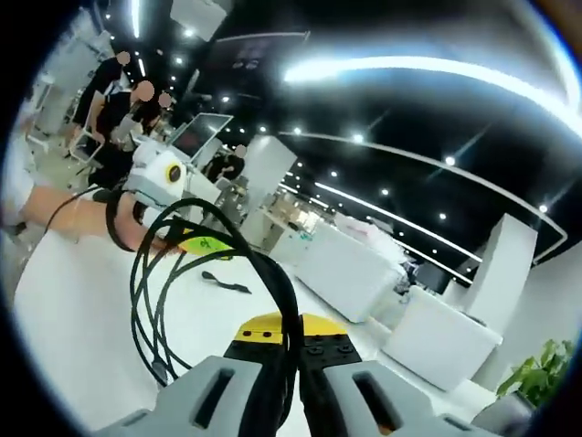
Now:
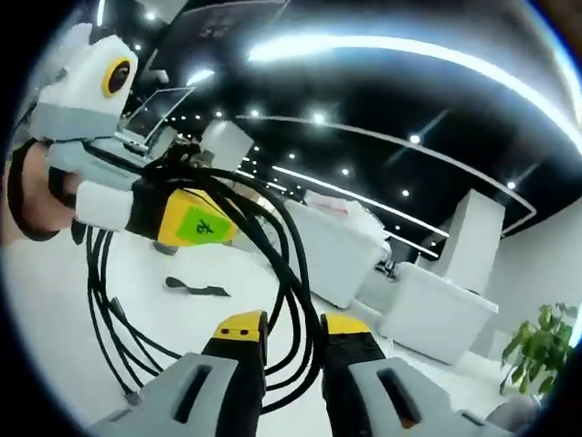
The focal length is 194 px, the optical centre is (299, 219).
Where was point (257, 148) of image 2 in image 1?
[300, 164]
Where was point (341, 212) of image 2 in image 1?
[362, 234]
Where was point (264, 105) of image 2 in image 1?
[303, 123]
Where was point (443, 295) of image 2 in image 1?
[446, 320]
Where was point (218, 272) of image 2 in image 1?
[246, 277]
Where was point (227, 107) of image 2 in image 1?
[269, 123]
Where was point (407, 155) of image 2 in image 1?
[443, 177]
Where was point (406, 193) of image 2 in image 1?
[443, 216]
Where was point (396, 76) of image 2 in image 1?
[430, 96]
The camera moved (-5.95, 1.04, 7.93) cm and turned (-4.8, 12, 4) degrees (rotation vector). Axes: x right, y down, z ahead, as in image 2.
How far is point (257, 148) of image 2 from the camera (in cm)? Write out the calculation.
Same point in image 1: (300, 164)
Lens distortion: small
Corrected for the turn = (300, 164) rotated by (4.8, -12, -4) degrees = (254, 146)
Shift in x = 254 - 257 = -3 px, too small to triangulate
Estimated depth ~ 541.4 cm
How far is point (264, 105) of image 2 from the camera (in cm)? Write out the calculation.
Same point in image 1: (303, 123)
Lens distortion: too large to triangulate
Estimated depth ~ 354.8 cm
